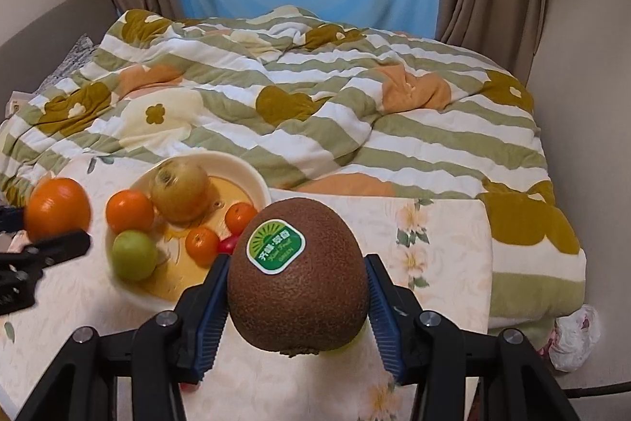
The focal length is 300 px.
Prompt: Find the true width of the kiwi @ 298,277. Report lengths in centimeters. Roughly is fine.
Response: Approx. 5cm

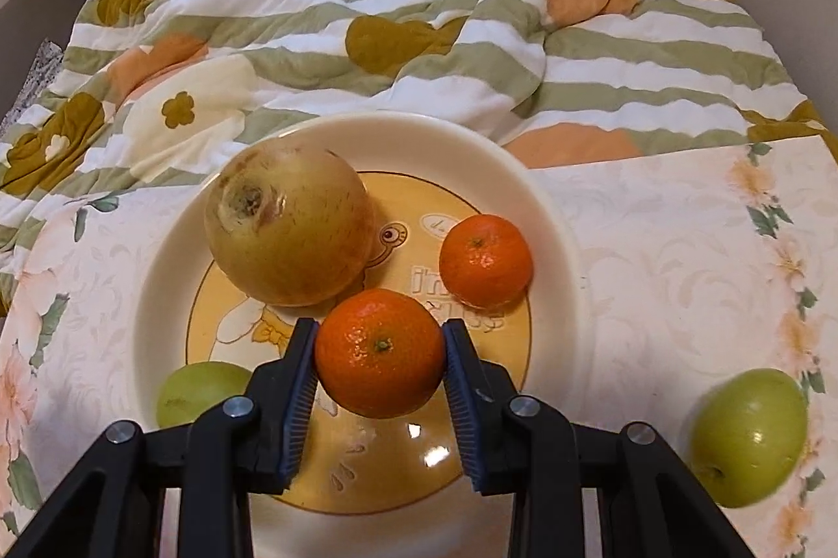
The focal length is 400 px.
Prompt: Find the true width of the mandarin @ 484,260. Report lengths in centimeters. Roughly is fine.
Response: Approx. 4cm

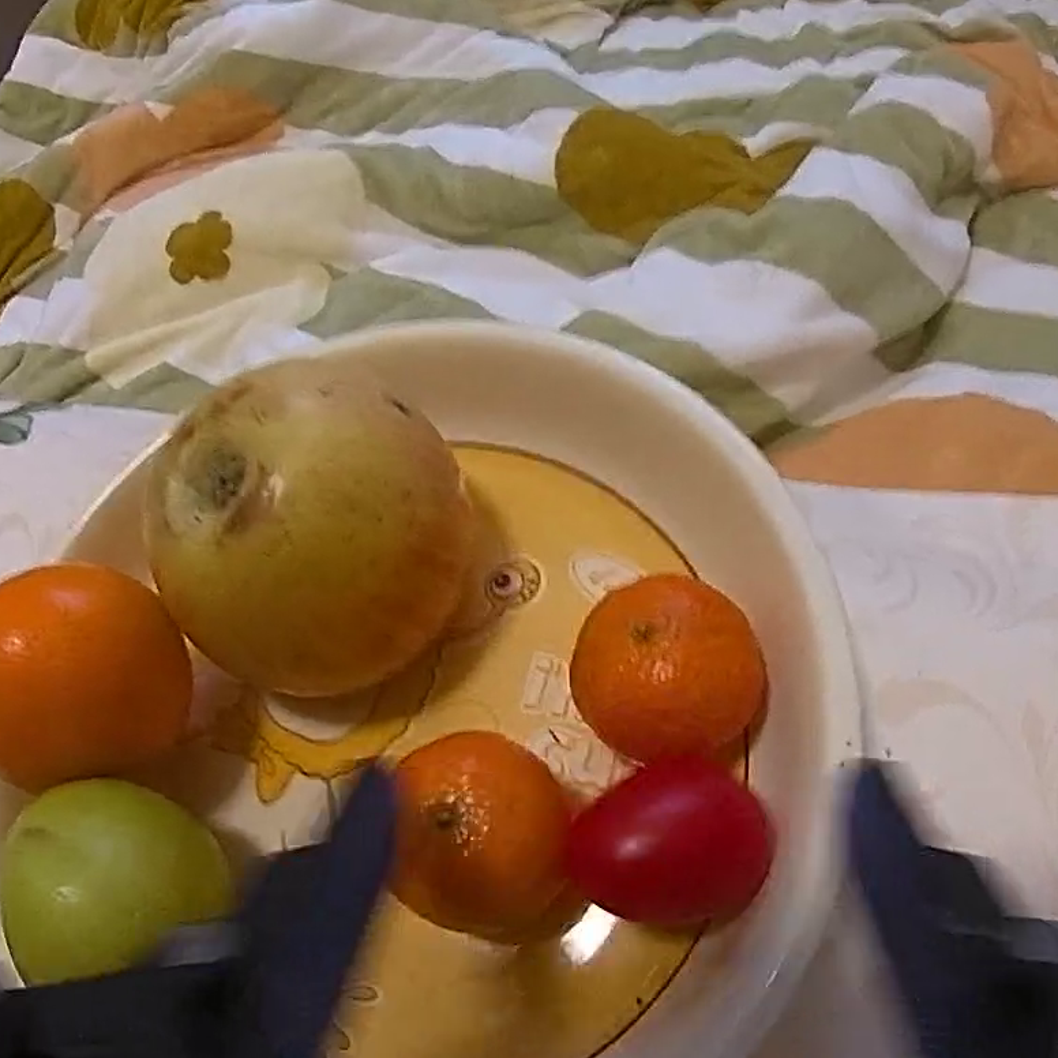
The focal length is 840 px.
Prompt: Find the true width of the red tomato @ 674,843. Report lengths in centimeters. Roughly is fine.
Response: Approx. 3cm

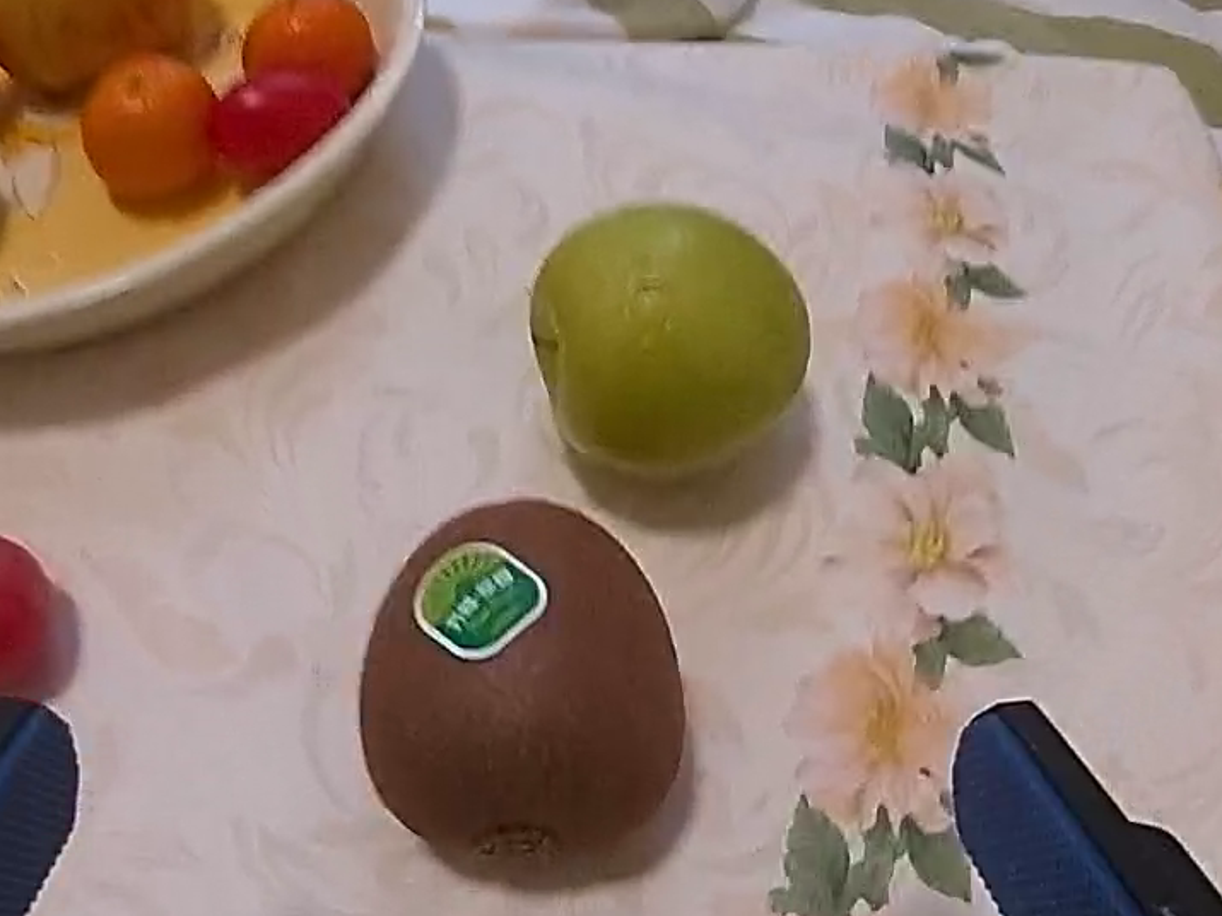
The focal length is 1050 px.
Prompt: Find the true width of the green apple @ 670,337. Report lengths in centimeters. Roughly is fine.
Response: Approx. 5cm

